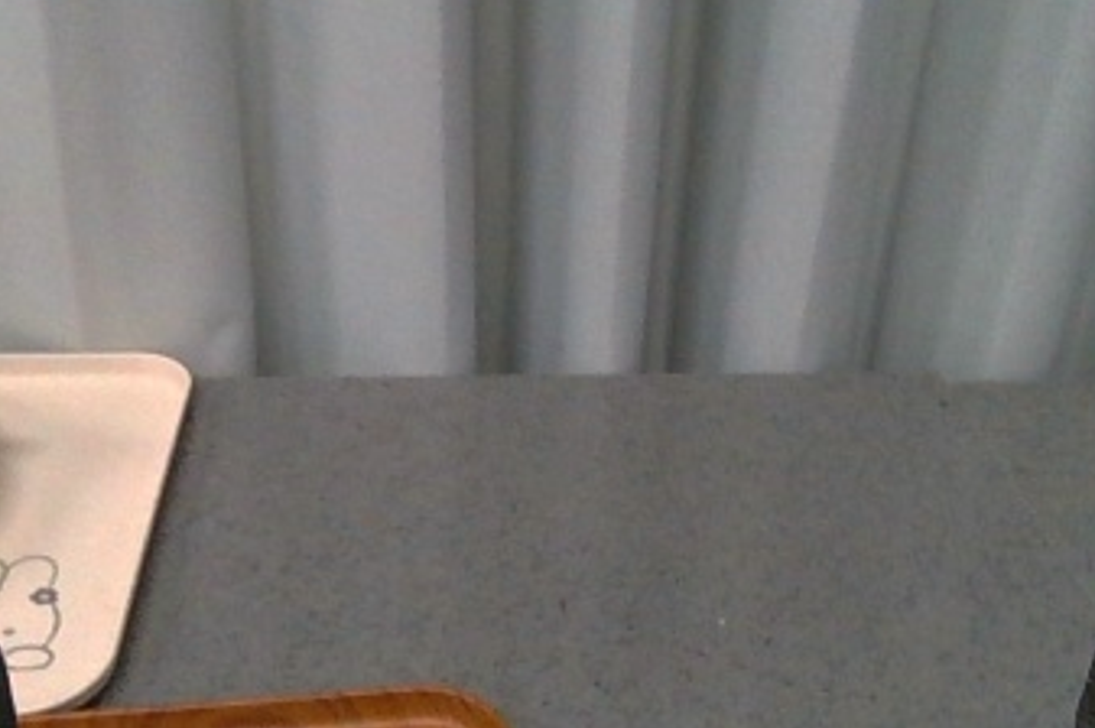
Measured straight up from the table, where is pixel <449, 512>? 0.0 cm.
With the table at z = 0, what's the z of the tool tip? 28.4 cm.
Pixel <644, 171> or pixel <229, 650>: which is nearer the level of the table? Pixel <229, 650>.
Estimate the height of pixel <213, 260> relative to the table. 7.1 cm.
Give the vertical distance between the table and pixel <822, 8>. 19.6 cm.
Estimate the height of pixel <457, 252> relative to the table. 7.4 cm.
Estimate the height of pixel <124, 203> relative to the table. 10.8 cm.
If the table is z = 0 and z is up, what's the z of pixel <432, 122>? 14.6 cm.
